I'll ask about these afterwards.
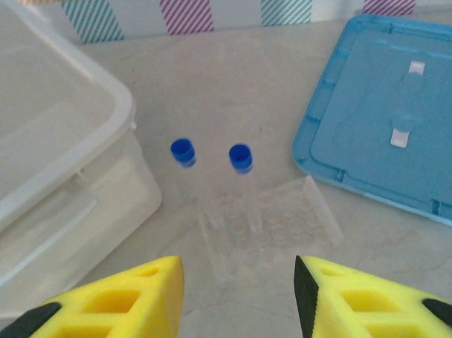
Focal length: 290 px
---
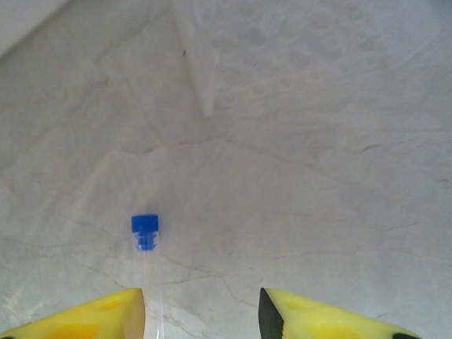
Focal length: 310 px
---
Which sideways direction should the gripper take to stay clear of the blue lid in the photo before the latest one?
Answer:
Left.
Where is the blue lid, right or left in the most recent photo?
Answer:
Left.
